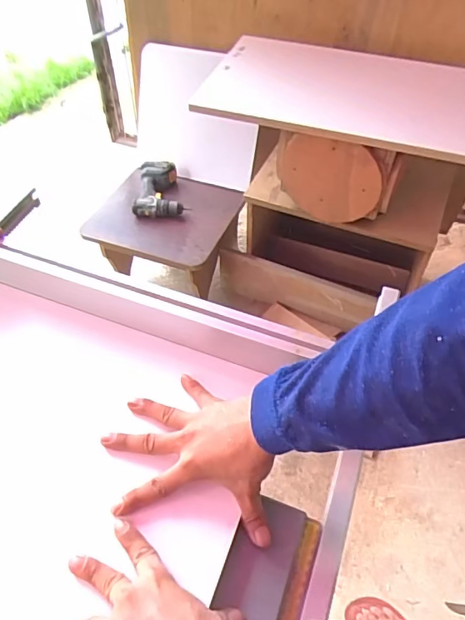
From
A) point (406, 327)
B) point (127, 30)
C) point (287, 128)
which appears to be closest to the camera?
point (406, 327)

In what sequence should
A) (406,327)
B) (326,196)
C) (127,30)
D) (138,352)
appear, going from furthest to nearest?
1. (127,30)
2. (326,196)
3. (138,352)
4. (406,327)

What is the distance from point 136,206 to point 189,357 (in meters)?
1.028

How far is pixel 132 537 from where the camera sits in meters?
0.432

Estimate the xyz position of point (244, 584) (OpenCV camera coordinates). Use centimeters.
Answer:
(1.1, 25.3, 43.9)

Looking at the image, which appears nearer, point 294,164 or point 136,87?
point 294,164

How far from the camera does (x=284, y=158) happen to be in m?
1.211

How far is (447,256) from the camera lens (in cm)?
188.0

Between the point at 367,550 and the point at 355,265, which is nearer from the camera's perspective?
the point at 367,550

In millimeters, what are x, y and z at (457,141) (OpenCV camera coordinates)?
(668, -500, 1412)

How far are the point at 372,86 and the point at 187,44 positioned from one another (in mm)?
565

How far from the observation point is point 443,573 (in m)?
1.152

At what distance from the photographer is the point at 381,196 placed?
118.4 cm

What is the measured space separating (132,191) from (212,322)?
1147 mm

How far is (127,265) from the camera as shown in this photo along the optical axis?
1.569 metres

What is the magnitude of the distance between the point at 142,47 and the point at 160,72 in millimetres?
97

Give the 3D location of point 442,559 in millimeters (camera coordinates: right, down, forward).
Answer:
(515, 611, 1165)

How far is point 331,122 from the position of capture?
138.9 centimetres

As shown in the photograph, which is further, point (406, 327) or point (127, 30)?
point (127, 30)

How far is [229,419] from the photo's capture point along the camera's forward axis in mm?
436

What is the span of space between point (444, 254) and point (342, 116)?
812 mm

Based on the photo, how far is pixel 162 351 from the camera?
1.849ft

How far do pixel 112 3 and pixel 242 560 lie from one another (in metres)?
1.750
